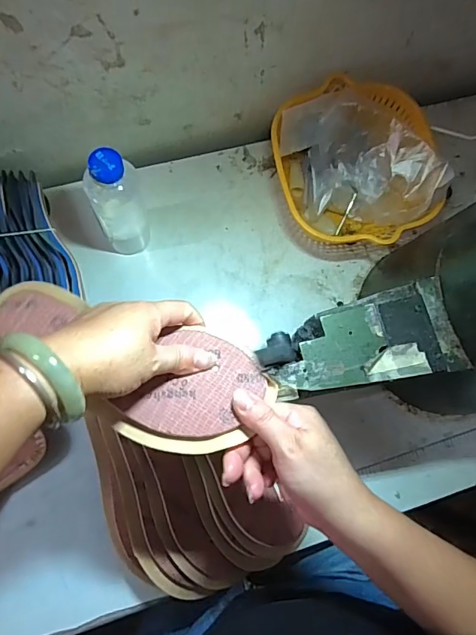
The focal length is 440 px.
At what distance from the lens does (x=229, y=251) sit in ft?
1.913

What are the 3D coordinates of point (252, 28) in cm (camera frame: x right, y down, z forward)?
(1.5, -29.8, 45.6)

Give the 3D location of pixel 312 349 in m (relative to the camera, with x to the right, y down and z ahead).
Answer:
(0.064, 0.028, 0.382)

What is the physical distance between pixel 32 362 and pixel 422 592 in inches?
11.85

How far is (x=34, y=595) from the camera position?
18.96 inches

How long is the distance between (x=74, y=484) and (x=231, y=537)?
0.187 m

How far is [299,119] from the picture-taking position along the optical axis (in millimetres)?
546

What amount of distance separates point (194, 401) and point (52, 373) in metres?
0.121

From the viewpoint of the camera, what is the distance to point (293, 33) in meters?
0.479

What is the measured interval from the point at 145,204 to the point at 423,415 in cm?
44.8

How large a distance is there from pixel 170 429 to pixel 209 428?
3.0 cm

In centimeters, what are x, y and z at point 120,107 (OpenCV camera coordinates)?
(-13.4, -23.9, 50.6)

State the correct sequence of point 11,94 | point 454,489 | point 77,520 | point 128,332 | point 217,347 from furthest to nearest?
point 454,489
point 77,520
point 11,94
point 217,347
point 128,332

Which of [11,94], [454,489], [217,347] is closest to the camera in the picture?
[217,347]

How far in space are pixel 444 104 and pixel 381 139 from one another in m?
0.196

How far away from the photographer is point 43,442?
486 millimetres

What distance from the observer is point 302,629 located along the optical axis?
406 mm

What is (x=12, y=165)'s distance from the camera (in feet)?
1.759

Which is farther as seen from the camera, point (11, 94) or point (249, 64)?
point (249, 64)

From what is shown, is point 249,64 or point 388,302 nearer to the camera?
point 388,302

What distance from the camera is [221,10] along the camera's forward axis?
0.423 m

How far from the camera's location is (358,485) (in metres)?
0.325

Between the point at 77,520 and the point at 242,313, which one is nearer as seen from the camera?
the point at 77,520
